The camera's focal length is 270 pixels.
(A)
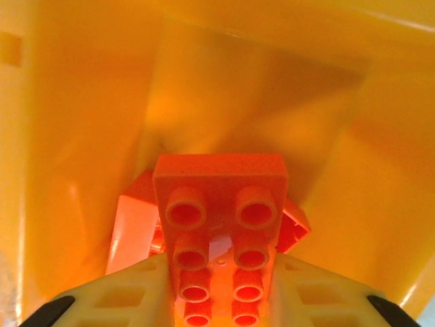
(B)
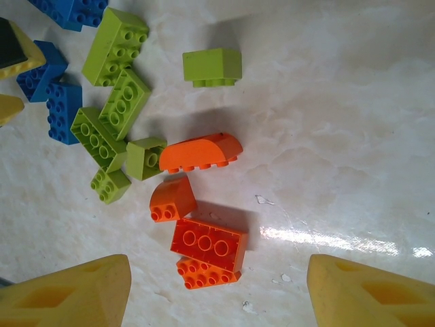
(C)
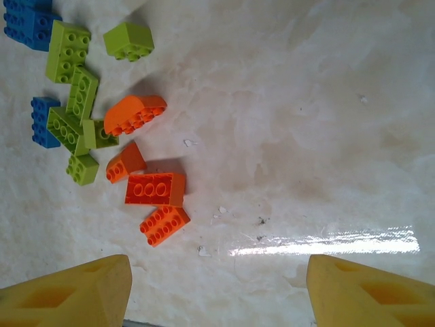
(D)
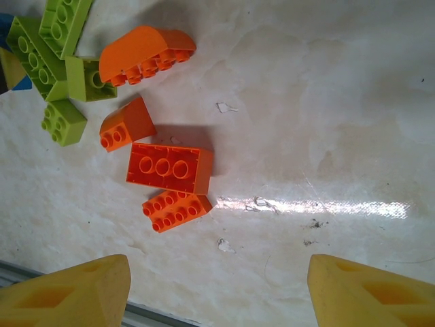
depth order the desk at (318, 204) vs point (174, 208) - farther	point (174, 208)
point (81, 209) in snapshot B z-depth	350 mm
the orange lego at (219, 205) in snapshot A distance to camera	63 mm
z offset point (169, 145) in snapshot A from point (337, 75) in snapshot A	21 mm
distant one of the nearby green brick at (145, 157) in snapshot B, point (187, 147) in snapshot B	the nearby green brick at (145, 157) in snapshot B
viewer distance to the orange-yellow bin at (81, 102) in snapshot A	85 mm
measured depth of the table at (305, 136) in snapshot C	206 mm
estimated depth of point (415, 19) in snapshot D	125 mm
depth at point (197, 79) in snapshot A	130 mm
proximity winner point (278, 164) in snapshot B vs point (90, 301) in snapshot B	point (90, 301) in snapshot B
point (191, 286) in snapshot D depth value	266 mm
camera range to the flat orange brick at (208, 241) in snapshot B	235 mm
